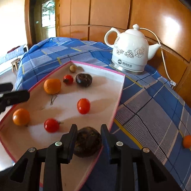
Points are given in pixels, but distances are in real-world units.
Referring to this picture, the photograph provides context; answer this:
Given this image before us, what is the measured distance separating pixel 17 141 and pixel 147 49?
447 mm

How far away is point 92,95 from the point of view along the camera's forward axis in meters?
0.212

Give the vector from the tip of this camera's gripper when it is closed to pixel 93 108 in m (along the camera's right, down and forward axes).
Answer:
(0.003, -0.019, 0.058)

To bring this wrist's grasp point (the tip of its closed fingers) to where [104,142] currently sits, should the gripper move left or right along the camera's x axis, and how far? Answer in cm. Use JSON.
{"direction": "right", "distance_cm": 1.9}

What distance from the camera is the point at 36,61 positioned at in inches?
14.21

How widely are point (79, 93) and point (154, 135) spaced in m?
0.198

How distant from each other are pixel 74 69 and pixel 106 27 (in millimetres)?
492

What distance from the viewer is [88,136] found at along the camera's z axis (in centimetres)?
10.5

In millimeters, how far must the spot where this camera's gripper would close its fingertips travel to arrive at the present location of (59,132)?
58

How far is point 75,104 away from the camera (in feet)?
0.614

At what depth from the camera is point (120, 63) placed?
318 millimetres

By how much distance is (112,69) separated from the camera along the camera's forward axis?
32.4 cm

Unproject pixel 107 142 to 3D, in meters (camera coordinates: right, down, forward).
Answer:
(0.012, 0.045, 0.079)

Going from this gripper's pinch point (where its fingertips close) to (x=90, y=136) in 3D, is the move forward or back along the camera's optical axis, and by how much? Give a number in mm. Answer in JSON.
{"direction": "back", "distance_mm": 21}

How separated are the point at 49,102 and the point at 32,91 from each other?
0.054 metres

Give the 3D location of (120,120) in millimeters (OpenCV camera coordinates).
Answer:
(50, 48, 171)

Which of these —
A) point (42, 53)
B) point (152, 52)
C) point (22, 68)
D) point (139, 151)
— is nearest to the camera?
point (139, 151)

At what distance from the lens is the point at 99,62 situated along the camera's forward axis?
1.175 feet

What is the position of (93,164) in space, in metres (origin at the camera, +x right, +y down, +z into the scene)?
(-0.001, 0.083, 0.086)

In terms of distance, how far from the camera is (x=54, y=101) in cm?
18.8

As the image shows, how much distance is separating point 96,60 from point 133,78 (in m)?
0.176

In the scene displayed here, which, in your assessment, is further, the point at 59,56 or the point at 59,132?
the point at 59,56

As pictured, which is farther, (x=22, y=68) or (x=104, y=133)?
(x=22, y=68)

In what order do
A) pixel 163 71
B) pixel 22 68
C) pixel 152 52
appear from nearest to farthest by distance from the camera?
pixel 152 52
pixel 22 68
pixel 163 71

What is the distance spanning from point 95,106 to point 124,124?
7.1 centimetres

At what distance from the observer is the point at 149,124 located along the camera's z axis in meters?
0.169
